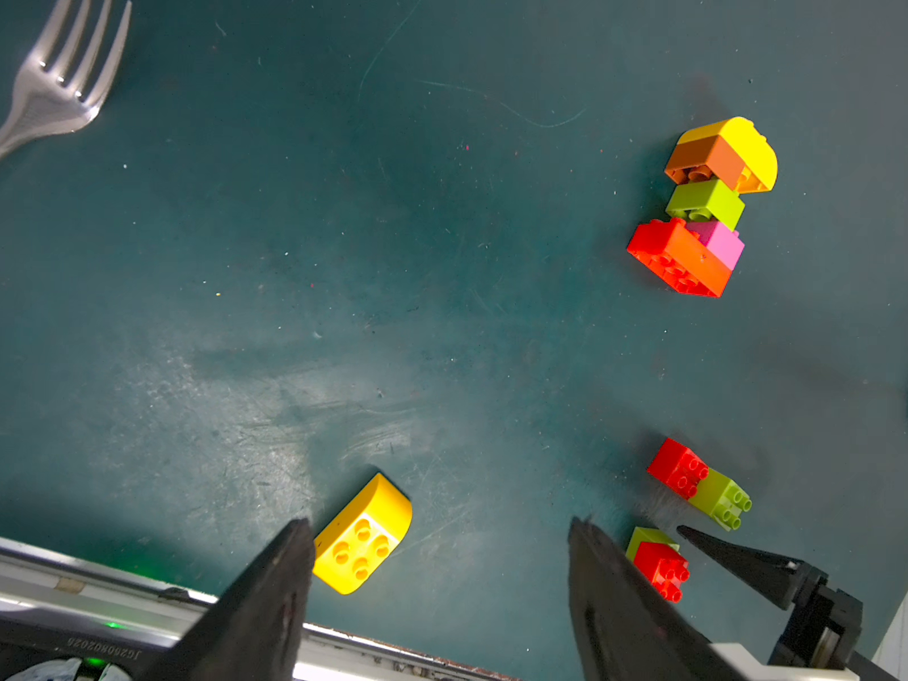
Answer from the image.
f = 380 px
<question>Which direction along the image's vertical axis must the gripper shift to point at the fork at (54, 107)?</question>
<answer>Needs to go up.</answer>
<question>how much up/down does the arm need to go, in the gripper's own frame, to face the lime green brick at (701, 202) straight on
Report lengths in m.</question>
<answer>That's 0.047 metres up, gripper frame.</answer>
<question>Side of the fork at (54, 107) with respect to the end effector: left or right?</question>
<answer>My answer: left.</answer>
